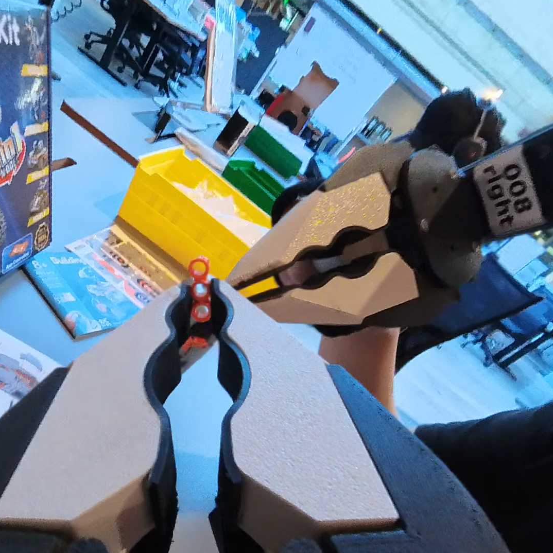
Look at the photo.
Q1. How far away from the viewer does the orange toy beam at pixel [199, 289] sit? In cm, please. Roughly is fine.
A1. 13 cm

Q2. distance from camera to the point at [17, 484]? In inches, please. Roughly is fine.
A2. 2 in

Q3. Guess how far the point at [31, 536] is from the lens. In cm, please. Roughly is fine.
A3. 5 cm

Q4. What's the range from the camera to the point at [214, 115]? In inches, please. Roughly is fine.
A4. 76 in

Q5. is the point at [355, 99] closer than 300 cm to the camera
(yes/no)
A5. no

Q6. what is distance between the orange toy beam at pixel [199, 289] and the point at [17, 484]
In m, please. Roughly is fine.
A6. 0.08 m

